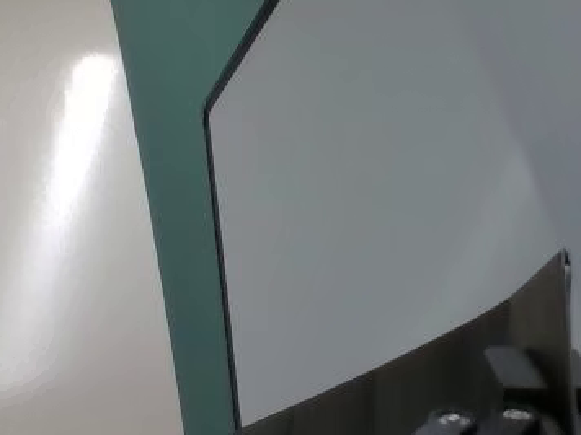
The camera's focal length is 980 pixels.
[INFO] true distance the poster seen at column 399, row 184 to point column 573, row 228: 6.5 inches
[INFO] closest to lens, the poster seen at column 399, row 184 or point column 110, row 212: the poster seen at column 399, row 184
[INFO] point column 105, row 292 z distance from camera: 53.0 inches
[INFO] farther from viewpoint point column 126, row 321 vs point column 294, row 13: point column 126, row 321
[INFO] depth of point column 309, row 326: 29.0 inches
